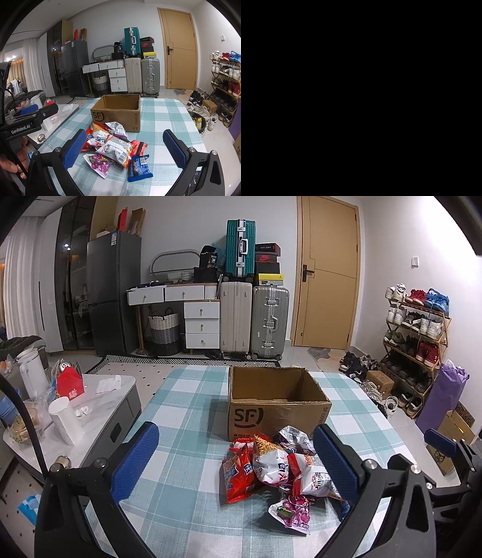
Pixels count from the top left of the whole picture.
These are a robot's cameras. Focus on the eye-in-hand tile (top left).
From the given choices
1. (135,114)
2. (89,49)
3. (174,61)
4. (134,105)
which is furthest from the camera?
(89,49)

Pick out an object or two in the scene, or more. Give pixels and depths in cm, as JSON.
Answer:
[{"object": "dark blue packet", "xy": [139, 168], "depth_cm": 22.0}, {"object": "teal checked tablecloth", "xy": [162, 117], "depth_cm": 47.7}, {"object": "purple candy bag", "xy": [97, 163], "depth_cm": 23.7}, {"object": "open brown cardboard box", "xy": [119, 114], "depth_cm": 37.7}]

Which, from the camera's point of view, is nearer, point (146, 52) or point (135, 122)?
point (135, 122)

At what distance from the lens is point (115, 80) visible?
6.993 ft

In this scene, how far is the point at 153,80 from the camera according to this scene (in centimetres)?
186.1

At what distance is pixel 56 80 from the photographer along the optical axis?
2.690 m

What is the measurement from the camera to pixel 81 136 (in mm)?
94

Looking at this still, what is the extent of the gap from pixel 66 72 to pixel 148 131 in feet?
9.660

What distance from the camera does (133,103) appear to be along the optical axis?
523 mm

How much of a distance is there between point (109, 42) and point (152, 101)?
2.412 meters

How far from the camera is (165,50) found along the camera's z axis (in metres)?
2.030

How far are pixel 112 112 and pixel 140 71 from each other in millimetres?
1716

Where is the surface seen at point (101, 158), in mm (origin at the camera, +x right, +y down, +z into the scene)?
(-71, 161, 241)

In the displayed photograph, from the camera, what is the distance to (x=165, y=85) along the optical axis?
7.964 ft

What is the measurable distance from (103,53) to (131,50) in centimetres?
103.3

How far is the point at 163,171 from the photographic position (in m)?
0.217

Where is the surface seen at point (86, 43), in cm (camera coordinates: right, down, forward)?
(-120.8, -191.0, 225.0)

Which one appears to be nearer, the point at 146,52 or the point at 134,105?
the point at 134,105
